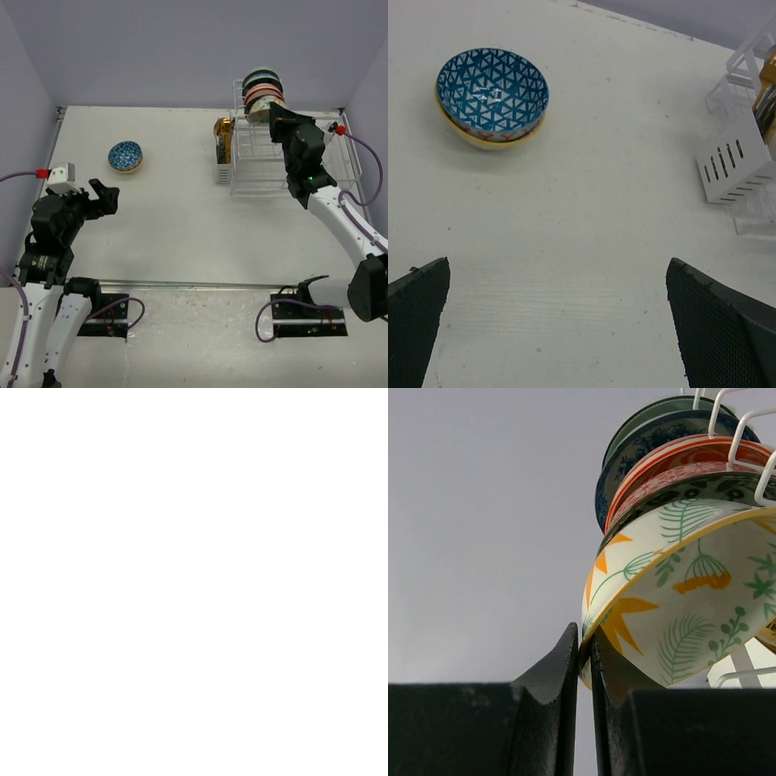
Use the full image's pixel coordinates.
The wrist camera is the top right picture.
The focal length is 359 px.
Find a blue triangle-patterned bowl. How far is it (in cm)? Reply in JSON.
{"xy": [492, 92], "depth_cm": 42.9}
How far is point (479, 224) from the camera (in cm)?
39.2
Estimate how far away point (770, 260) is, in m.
0.52
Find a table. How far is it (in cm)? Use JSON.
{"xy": [576, 228], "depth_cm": 43.2}
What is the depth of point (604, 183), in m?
0.47
